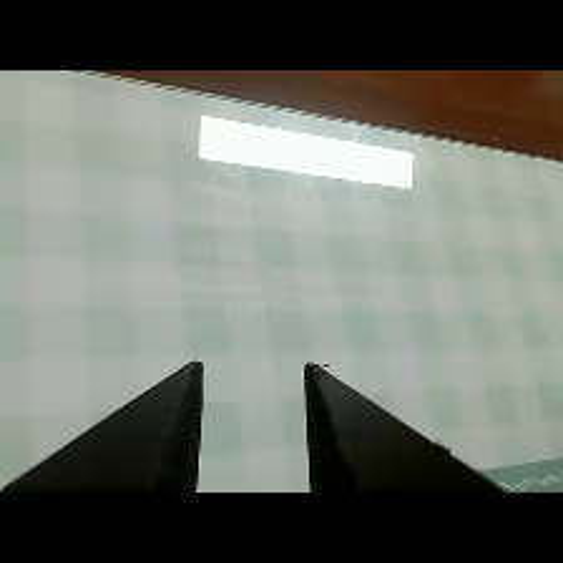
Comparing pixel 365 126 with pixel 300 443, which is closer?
pixel 300 443

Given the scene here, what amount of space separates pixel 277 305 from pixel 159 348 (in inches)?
4.55

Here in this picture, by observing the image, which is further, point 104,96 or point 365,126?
point 365,126

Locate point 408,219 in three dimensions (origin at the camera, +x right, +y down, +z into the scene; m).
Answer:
(0.154, -0.075, 0.638)

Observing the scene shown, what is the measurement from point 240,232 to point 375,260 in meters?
0.148

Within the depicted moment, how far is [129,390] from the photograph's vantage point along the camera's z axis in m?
0.444

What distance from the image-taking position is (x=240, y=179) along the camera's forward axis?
55.5 cm

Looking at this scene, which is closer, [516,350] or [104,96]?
[104,96]

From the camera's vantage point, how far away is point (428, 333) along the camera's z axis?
23.51 inches

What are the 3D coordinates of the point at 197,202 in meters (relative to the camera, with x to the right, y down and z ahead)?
(-0.056, -0.077, 0.525)

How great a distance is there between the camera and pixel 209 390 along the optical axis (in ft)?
1.550

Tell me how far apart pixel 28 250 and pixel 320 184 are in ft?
0.939

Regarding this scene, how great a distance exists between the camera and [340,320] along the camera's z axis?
0.553 meters

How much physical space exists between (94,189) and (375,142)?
32.1 cm

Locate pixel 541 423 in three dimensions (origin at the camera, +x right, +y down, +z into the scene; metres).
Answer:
(0.290, 0.137, 0.626)

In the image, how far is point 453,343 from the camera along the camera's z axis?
60.9 cm

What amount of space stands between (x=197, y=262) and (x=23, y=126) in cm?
17.3

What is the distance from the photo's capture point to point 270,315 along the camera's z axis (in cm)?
52.1

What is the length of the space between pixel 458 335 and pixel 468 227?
5.41 inches

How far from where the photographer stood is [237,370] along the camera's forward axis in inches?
19.24

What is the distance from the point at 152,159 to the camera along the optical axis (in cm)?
51.8
